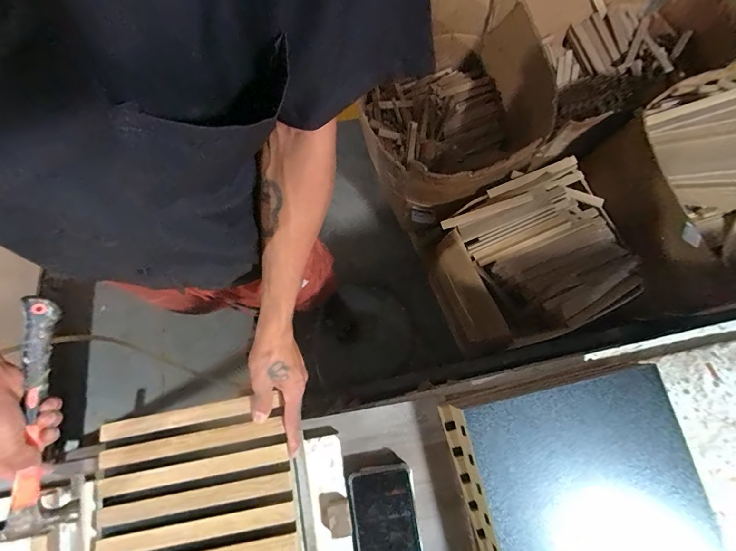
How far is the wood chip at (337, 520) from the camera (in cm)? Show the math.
Opposite edges: (336, 500), (341, 538)
True span ≈ 4.6 cm
Span in the image = √((341 − 336)² + (538 − 500)²) = 38 px
Focal length ≈ 370 px
Depth = focal length × true span / span in the image = 370 × 4.6 / 38 = 44.8 cm
